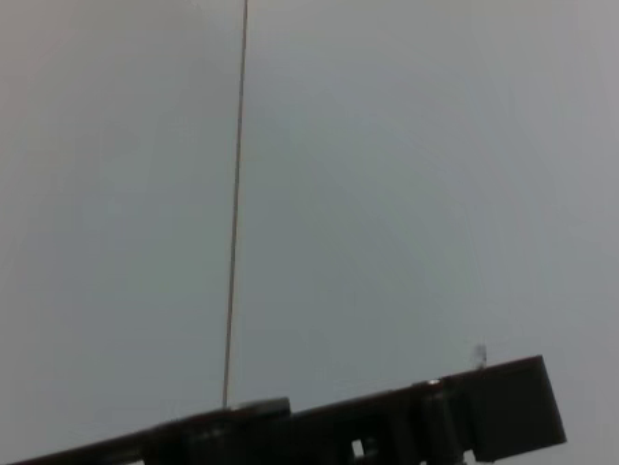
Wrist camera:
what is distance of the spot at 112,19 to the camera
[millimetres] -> 703
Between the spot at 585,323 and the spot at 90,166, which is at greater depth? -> spot at 90,166
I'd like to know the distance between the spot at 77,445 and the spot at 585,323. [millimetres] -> 359
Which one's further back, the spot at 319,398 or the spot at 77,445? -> spot at 77,445
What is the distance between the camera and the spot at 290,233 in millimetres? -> 558
